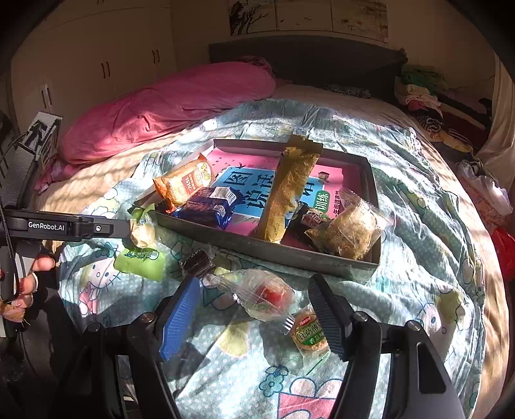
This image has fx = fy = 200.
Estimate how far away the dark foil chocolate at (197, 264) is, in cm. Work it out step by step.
Physical size ≈ 2.5 cm
Edges: (190, 255), (206, 274)
Size in the image = √((206 − 190)² + (274 − 255)²) = 25 px
Depth = focal length × physical size ÷ size in the image = 200 × 2.5 ÷ 25 = 20.0 cm
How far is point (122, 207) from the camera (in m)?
0.260
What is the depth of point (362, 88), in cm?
129.6
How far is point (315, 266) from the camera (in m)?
0.172
